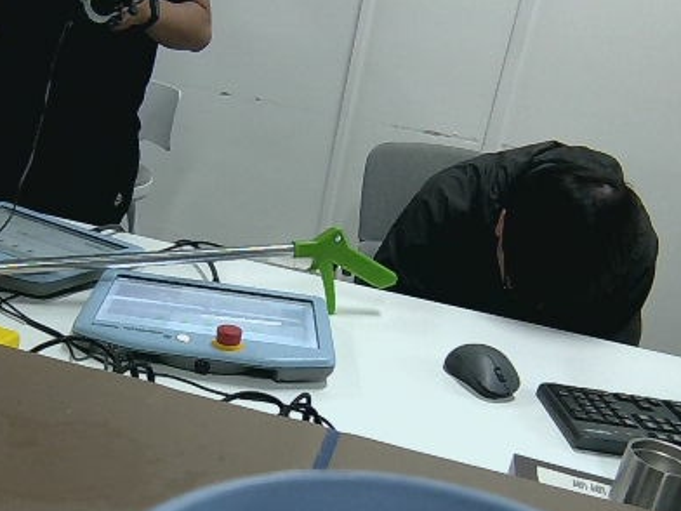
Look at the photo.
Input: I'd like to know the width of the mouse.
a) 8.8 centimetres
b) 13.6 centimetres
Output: a)
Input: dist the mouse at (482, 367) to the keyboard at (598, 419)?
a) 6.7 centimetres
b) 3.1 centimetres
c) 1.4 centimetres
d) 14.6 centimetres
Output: d)
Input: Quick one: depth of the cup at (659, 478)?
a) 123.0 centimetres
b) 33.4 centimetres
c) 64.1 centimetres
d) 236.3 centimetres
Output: c)
